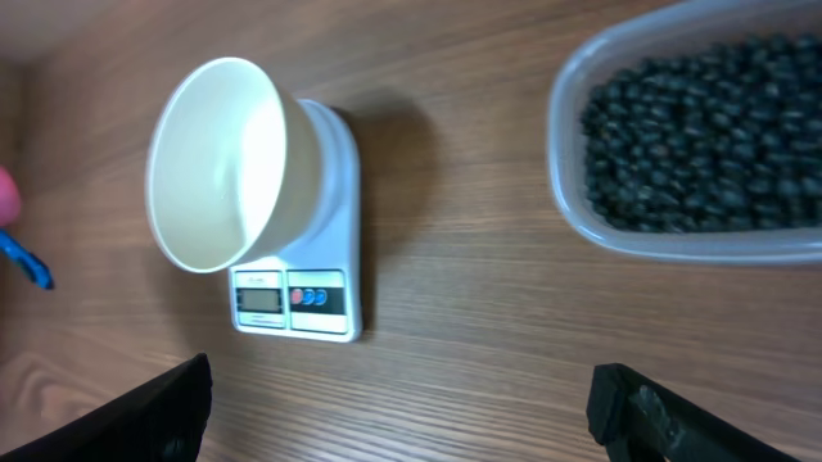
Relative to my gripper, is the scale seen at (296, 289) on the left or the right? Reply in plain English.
Looks like left.
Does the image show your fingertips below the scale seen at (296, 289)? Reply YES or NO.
YES.
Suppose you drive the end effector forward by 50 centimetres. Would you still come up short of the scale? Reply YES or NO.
NO
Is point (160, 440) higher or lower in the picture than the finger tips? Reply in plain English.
In the picture, point (160, 440) appears lower than the finger tips.
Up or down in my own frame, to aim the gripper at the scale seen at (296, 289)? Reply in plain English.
Go down.
